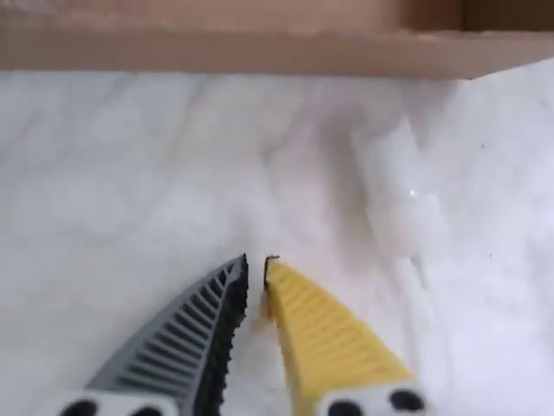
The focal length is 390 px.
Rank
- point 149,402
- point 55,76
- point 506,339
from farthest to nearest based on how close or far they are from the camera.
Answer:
1. point 506,339
2. point 55,76
3. point 149,402

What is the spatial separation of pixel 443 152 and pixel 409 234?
0.129ft

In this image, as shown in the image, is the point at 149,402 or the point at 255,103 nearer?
the point at 149,402

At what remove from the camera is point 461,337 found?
17.0cm

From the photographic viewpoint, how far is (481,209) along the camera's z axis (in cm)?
17.3

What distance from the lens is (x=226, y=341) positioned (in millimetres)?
103

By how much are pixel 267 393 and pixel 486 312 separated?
0.10m

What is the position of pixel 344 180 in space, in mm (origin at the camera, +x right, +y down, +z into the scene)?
(27, -12, 158)

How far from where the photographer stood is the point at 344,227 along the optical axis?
0.16m

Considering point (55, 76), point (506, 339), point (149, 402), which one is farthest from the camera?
point (506, 339)

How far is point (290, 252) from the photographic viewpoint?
154 millimetres

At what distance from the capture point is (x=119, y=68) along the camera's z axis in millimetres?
130

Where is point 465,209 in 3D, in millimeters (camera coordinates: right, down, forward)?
(82, 0, 172)

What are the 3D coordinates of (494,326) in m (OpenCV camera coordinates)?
(0.095, 0.051, 0.173)

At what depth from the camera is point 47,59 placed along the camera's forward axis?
116mm

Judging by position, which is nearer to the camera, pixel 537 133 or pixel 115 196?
pixel 115 196

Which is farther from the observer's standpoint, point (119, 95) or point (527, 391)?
point (527, 391)

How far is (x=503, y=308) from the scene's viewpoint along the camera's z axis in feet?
0.57

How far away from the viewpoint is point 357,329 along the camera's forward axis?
0.329 feet

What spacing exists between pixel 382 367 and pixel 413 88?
0.12m

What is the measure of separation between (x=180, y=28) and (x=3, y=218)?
0.287ft

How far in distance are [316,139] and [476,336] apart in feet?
0.36

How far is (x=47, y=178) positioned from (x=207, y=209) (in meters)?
0.05
